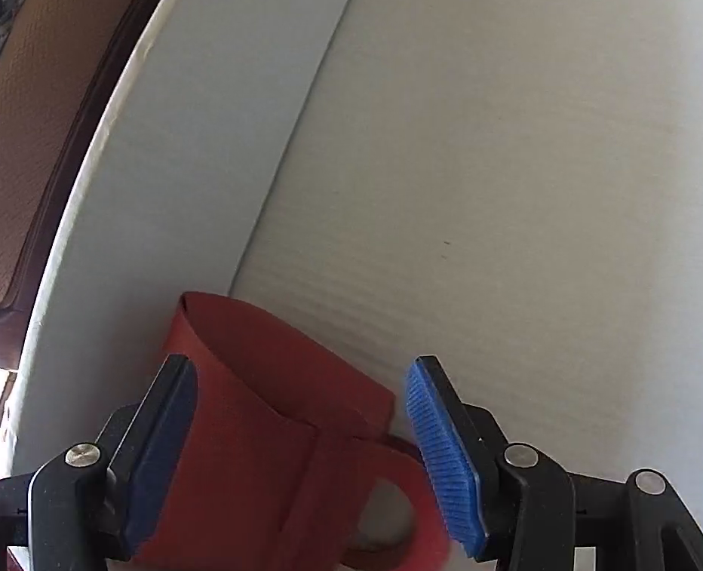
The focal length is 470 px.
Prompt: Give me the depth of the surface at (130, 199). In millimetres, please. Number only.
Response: 161

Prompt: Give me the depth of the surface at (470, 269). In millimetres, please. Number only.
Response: 188

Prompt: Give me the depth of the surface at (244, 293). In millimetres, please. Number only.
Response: 228

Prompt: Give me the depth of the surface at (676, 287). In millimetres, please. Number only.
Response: 150

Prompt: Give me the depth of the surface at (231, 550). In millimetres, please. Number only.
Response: 151

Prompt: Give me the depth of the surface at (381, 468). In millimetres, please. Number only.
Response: 157

